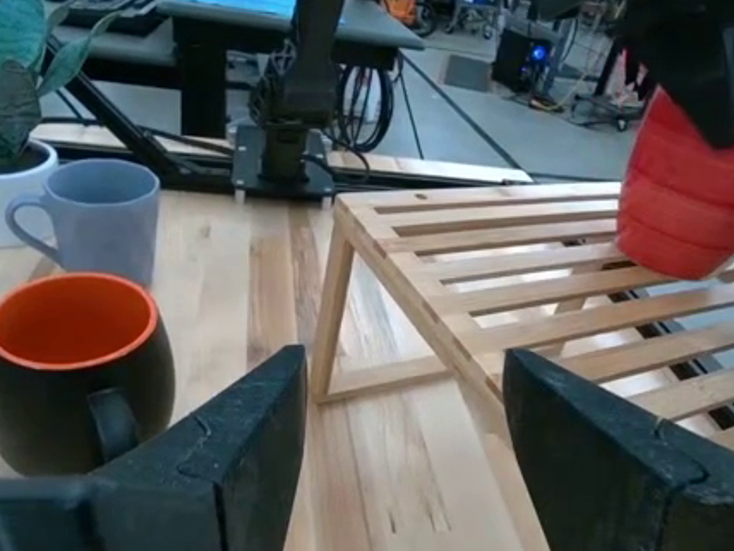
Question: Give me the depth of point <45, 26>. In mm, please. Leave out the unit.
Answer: 522

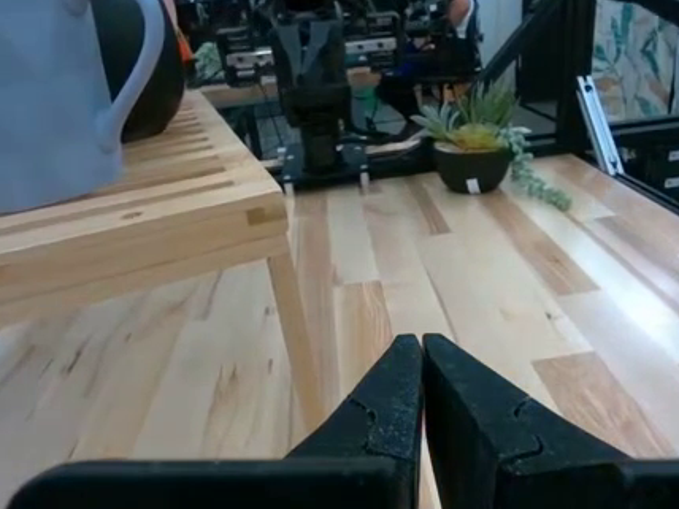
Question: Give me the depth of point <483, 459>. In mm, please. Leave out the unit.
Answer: 63

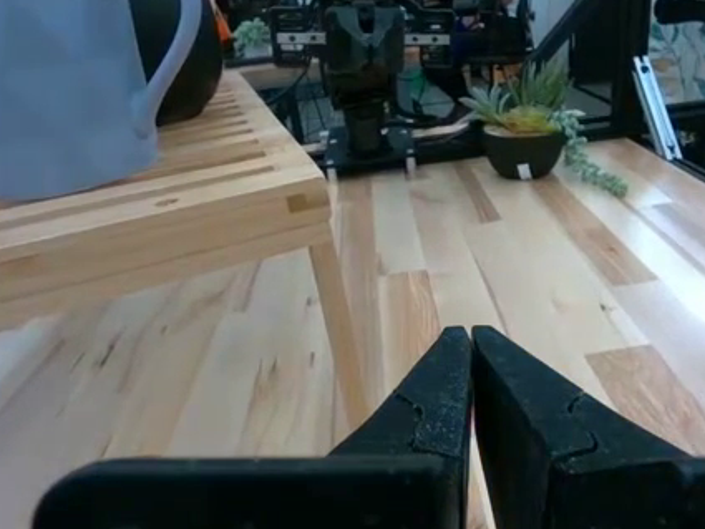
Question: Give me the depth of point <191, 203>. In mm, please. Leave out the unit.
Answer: 199

